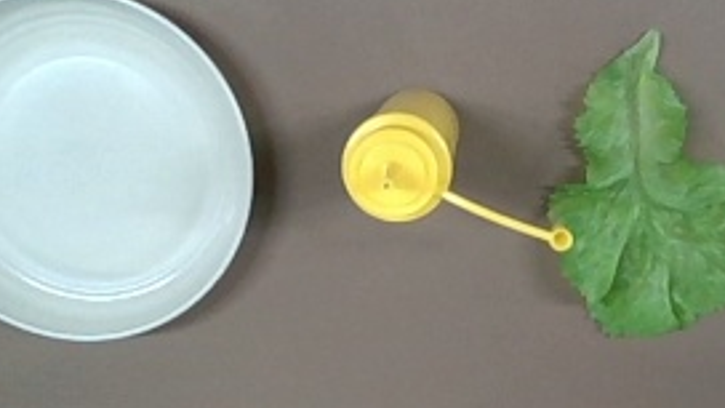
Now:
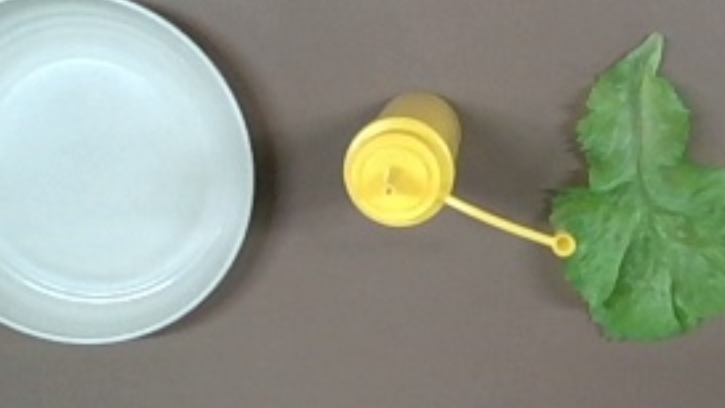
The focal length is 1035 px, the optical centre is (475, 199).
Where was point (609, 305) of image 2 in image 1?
[607, 301]
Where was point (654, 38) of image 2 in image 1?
[651, 35]
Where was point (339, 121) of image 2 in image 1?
[338, 117]
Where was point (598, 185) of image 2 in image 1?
[596, 181]
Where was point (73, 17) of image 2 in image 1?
[72, 15]
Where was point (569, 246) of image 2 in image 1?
[566, 241]
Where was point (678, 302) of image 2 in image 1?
[676, 298]
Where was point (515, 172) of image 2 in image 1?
[513, 168]
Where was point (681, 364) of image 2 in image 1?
[678, 360]
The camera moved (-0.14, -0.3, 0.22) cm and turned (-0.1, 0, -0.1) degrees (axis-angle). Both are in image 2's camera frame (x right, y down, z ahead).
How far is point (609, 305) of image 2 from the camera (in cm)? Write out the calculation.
In image 1: (607, 301)
Lens distortion: small
With the camera's turn undone = (607, 301) rotated by (0.1, 0, 0.1) degrees = (607, 299)
Shift in y = 299 − 305 = -6 px, too small to triangulate
Depth ≈ 58.4 cm
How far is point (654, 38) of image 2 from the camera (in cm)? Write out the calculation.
In image 1: (651, 35)
Lens distortion: small
With the camera's turn undone = (651, 35) rotated by (0.1, 0, 0.1) degrees = (651, 33)
Shift in y = 33 − 38 = -5 px, too small to triangulate
Depth ≈ 56.7 cm
